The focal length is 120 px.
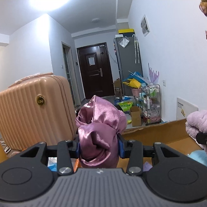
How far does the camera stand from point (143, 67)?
2.57 m

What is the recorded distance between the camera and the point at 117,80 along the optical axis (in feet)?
13.63

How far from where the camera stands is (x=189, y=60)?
874 millimetres

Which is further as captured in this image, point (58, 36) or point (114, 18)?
point (114, 18)

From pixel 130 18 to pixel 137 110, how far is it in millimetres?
2473

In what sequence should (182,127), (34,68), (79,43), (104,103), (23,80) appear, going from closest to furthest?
(104,103) → (182,127) → (23,80) → (34,68) → (79,43)

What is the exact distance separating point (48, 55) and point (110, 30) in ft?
9.01

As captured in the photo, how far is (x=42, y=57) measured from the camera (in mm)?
2302

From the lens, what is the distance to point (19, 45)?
87.64 inches

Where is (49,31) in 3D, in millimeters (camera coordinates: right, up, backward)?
(-1261, 1726, -2245)

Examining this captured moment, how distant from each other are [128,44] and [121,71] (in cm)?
70.9

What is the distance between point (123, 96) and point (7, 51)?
344.2 cm

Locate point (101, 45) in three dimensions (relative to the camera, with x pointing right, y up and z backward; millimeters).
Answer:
(-49, 2280, -4254)

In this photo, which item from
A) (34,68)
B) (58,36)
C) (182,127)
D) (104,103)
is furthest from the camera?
(58,36)

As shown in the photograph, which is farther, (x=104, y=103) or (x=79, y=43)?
(x=79, y=43)

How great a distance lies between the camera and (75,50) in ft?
13.73

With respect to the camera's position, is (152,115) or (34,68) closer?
(152,115)

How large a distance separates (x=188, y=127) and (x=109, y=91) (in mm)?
4592

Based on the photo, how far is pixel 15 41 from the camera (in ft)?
7.20

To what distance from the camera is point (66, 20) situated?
2.77m

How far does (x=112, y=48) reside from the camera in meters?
4.25

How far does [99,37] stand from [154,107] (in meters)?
3.61

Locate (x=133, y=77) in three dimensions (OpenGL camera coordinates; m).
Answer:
(0.642, 0.552, -2.417)
